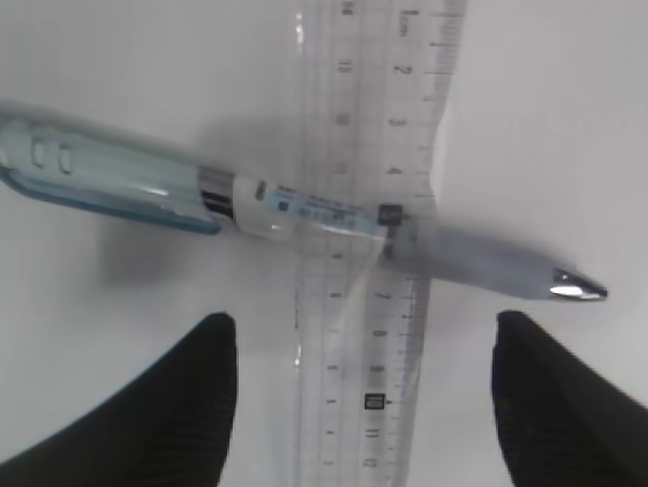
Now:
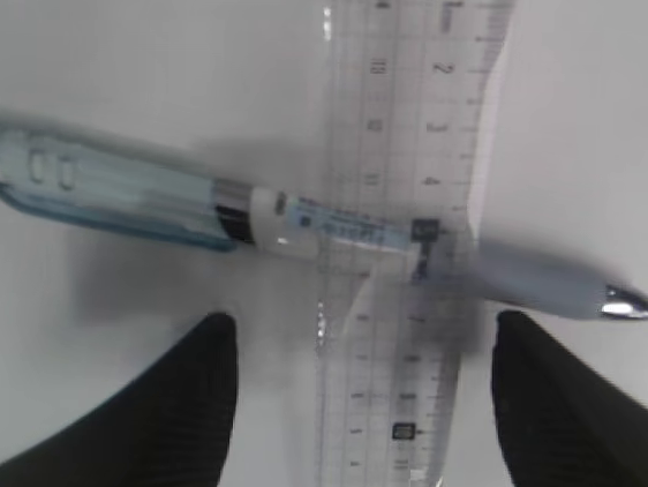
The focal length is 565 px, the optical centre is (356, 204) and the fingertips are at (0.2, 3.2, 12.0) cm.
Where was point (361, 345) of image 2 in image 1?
[334, 321]
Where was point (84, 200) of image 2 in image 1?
[83, 184]
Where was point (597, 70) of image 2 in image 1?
[539, 74]
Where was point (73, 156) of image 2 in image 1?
[72, 144]
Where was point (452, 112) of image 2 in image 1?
[411, 109]
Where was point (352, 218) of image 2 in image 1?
[325, 204]
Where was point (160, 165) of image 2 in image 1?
[151, 154]
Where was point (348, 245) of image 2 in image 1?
[322, 229]
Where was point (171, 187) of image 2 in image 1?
[161, 174]
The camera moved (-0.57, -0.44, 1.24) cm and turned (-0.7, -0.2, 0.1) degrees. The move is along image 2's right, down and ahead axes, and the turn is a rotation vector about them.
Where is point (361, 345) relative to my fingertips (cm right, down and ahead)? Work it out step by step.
Match in image 1: (334, 321)
Lens distortion: small
With the camera's turn undone = (334, 321) rotated by (0.7, 0.2, -0.1) degrees = (336, 314)
Disparity in y = 314 - 345 = -31 px
Pixels from centre = 314 - 204 = 110 px
Depth = (focal length * move down - pixels from centre * move ahead) / disparity = (565 * (-0.44) - 110 * 1.24) / (-31) = (-248.6 - 136.4) / (-31) = -385 / (-31) = 12.4 cm
Right of the camera = (x - centre x) * depth / focal length = (361 - 356) * 12.4 / 565 = 0.1 cm
Down from the camera = (y - centre y) * depth / focal length = (345 - 204) * 12.4 / 565 = 3.1 cm
Offset = (right, down, depth) - fingertips = (0.1, 3.1, 12.4) - (0.2, 3.2, 12.0) = (-0.1, -0.1, 0.4) cm
Between the fingers? yes
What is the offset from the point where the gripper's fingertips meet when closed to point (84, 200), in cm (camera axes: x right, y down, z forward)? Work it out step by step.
Match in image 1: (83, 184)
Lens distortion: small
With the camera's turn undone = (83, 184) rotated by (0.7, 0.2, -0.1) degrees = (85, 178)
Disparity in y = 178 - 200 = -22 px
Pixels from centre = 178 - 204 = -26 px
Depth = (focal length * move down - pixels from centre * move ahead) / disparity = (565 * (-0.44) - (-26) * 1.24) / (-22) = (-248.6 - (-32.24)) / (-22) = -216.36 / (-22) = 9.8 cm
Right of the camera = (x - centre x) * depth / focal length = (84 - 356) * 9.8 / 565 = -4.7 cm
Down from the camera = (y - centre y) * depth / focal length = (200 - 204) * 9.8 / 565 = -0.1 cm
Offset = (right, down, depth) - fingertips = (-4.7, -0.1, 9.8) - (0.2, 3.2, 12.0) = (-4.9, -3.3, -2.2) cm
Between the fingers? no
